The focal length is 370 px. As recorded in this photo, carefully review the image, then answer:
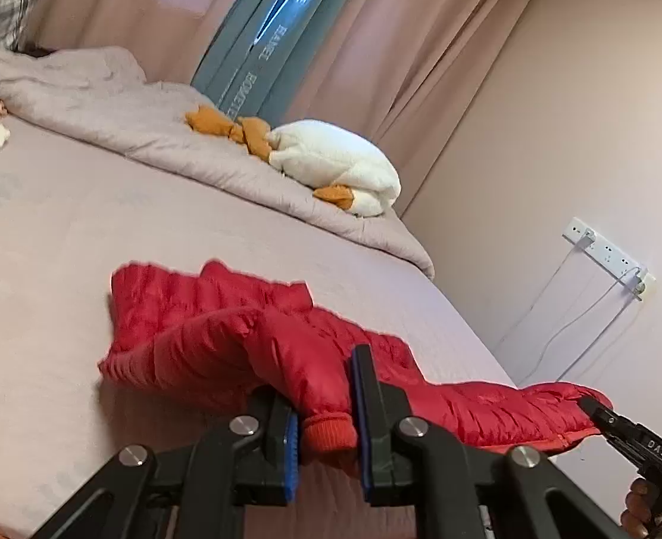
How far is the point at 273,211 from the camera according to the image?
3.209 feet

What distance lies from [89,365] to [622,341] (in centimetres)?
130.6

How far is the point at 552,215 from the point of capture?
1.23m

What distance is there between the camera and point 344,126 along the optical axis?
5.450 feet

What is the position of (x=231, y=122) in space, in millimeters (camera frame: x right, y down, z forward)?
(-348, -509, 1166)

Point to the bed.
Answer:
[6, 291]

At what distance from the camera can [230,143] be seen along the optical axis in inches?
43.95

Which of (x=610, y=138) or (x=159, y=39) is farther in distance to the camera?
(x=159, y=39)

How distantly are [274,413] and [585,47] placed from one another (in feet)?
6.35

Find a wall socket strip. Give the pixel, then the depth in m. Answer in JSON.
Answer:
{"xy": [607, 256], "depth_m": 0.987}

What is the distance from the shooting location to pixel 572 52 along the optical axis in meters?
1.22

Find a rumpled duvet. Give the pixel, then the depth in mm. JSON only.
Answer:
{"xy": [125, 112], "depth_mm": 836}

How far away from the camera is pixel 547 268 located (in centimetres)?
119.4

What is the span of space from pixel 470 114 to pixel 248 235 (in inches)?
60.81

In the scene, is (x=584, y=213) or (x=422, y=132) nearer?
(x=584, y=213)

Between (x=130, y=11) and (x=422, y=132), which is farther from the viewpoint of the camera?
(x=422, y=132)

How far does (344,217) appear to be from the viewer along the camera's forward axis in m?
1.10

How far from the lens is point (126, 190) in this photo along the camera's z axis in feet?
2.14

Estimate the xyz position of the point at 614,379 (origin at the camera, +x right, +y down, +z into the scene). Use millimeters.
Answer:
(887, 349, 850)

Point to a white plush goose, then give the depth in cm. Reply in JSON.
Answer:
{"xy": [333, 160], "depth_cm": 109.1}

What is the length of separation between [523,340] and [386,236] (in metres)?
0.65
